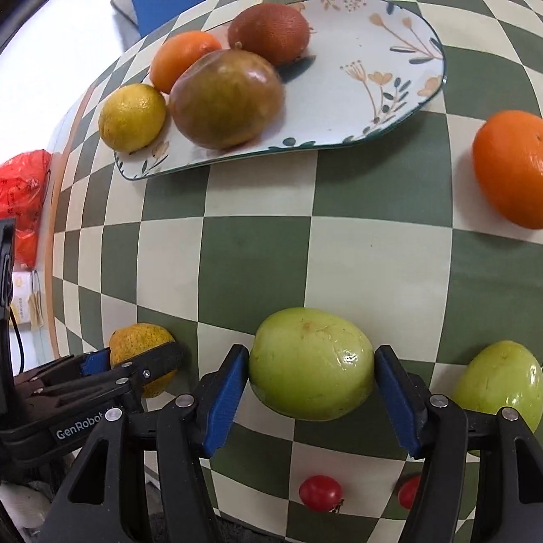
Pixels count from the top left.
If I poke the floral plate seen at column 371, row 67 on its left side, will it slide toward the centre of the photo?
No.

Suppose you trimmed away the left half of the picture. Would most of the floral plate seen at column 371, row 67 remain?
Yes.

